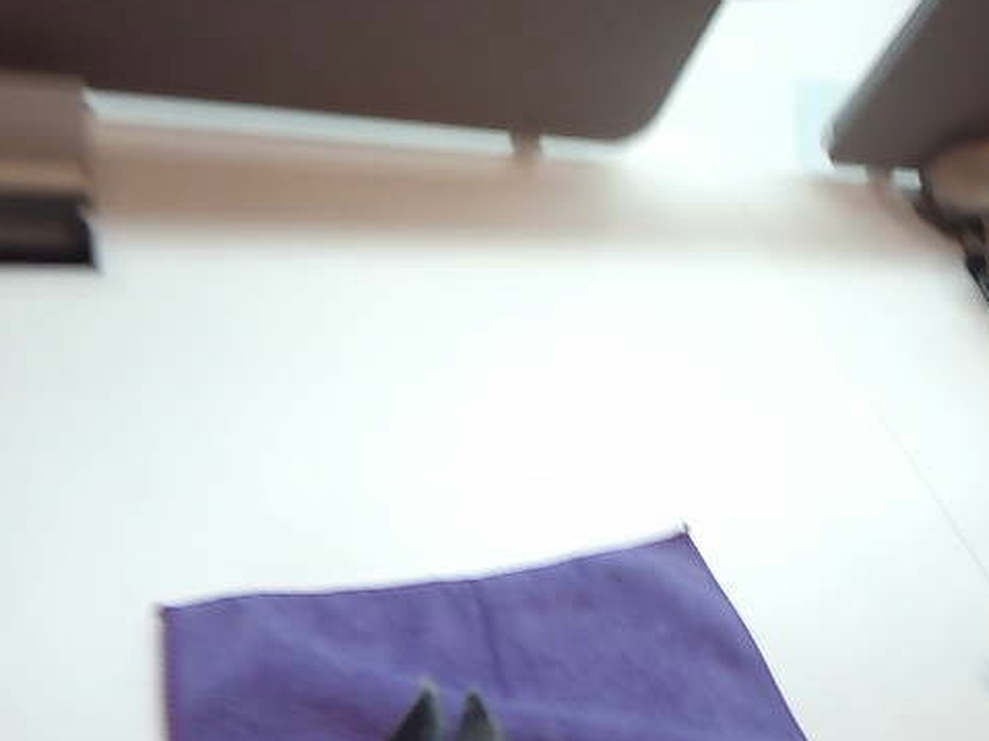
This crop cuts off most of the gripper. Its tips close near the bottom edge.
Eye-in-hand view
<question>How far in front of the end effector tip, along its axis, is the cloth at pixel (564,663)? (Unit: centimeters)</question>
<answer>26.3 cm.</answer>
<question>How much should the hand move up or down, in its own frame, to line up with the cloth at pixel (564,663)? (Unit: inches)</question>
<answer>Down by 10.9 in.</answer>
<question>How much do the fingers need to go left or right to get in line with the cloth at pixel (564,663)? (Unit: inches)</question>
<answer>Right by 0.7 in.</answer>
